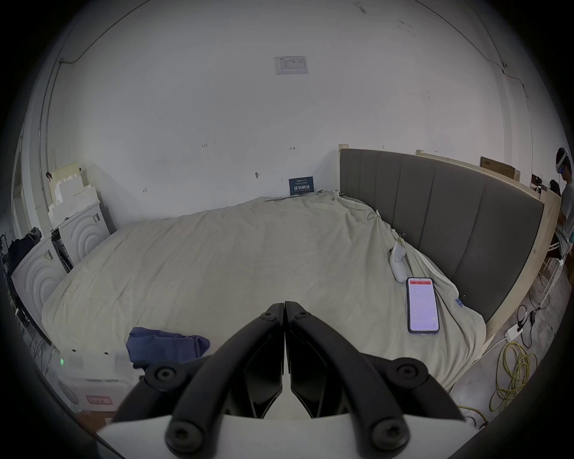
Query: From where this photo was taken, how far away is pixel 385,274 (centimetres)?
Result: About 41.2 cm from the camera.
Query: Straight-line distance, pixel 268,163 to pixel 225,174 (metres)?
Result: My estimate is 0.319 m.
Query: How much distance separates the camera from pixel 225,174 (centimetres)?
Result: 111.8 cm from the camera.
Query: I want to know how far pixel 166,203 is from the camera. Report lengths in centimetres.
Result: It's about 114.2 cm away.
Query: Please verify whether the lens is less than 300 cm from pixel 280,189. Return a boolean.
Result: true
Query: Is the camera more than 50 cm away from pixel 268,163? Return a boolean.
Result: true
